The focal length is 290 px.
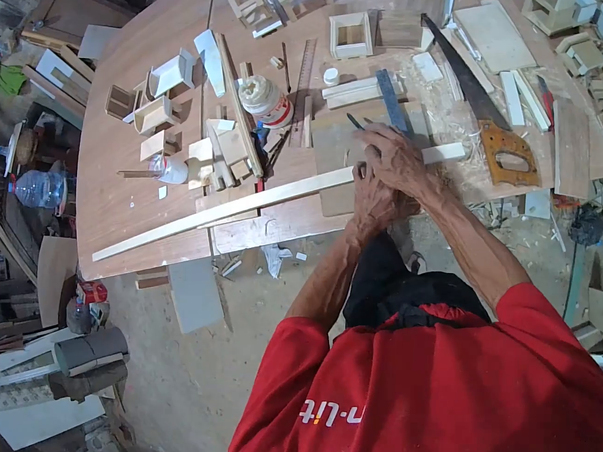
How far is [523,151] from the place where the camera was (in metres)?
0.43

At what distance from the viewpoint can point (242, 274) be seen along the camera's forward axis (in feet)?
5.00

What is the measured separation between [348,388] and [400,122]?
47.5 cm

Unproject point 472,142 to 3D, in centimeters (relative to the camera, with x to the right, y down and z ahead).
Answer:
(33.8, -17.2, 48.5)

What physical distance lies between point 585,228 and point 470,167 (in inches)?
46.01

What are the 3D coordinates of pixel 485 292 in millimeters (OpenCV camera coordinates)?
(241, 90, 315)

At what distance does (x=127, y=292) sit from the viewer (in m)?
1.79

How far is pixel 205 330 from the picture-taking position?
161.6 centimetres

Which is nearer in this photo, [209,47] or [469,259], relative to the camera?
[469,259]

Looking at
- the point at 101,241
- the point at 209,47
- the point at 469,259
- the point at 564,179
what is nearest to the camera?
the point at 469,259

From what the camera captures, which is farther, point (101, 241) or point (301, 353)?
point (101, 241)

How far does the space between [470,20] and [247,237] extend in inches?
30.10

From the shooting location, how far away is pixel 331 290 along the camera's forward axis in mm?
423

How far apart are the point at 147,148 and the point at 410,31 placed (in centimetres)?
75.6

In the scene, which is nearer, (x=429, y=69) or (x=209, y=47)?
(x=429, y=69)

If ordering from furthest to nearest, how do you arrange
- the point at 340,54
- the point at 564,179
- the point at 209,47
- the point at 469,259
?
the point at 209,47, the point at 340,54, the point at 564,179, the point at 469,259

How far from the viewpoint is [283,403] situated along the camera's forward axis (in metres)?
0.24

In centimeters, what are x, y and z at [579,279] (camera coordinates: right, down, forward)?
(141.0, 28.5, 93.0)

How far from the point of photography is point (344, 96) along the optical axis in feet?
1.88

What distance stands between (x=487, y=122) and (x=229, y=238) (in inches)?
24.34

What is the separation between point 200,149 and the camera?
708 mm

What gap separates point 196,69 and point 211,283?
1.10 m

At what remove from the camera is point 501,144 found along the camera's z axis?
1.459ft
